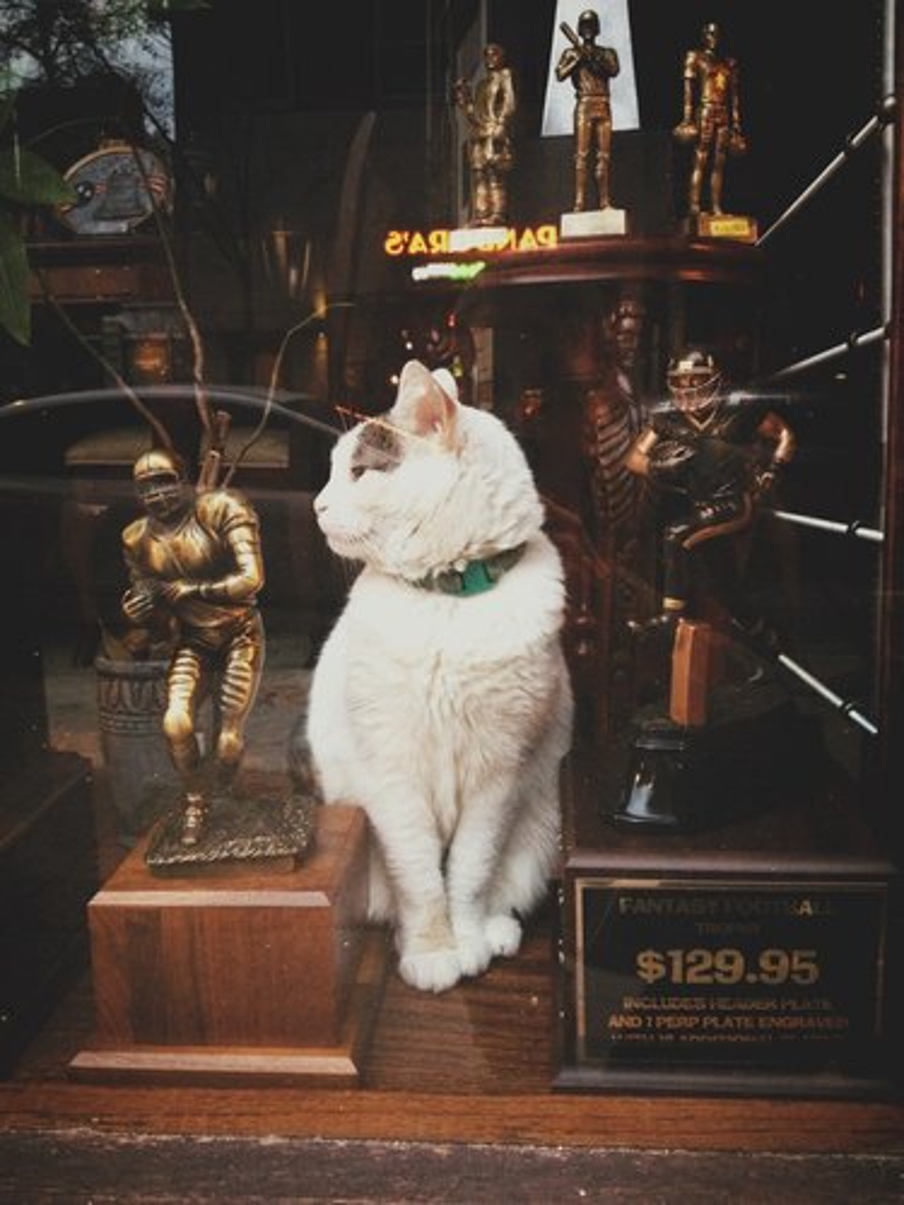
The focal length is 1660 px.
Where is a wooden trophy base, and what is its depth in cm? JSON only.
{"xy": [237, 970], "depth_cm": 96.9}
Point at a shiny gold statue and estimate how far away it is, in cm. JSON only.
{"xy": [206, 615], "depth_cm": 99.9}
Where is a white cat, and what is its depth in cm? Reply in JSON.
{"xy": [442, 676], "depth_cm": 101.3}
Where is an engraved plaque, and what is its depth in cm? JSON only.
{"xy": [724, 982], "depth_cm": 96.1}
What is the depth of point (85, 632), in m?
1.151
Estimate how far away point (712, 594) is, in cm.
108.0
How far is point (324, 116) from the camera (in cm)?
100.9
